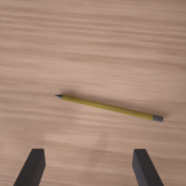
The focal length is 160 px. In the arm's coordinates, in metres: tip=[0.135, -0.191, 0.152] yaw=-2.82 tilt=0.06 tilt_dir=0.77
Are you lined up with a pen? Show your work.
Pen: at (110, 107)
Where the gripper would land: (93, 107)
Error right in the image: about 0.022 m
Error up in the image: about 0.004 m
Image right, in the arm's axes = (cos(yaw), sin(yaw)) = (cos(-2.82), sin(-2.82)) = (-0.949, -0.316)
Image up, in the arm's axes = (-sin(yaw), cos(yaw)) = (0.316, -0.949)
Move = error right * image right + error up * image up = 0.022 * (-0.949, -0.316) + 0.004 * (0.316, -0.949) = (-0.020, -0.011) m
Target = tip + move = (0.135, -0.191) + (-0.020, -0.011) = (0.115, -0.202) m
Length of the move = sqrt((-0.020)^2 + (-0.011)^2) = 0.023 m
Lined up (within 0.02 m)? 0.023 >= 0.02, so no
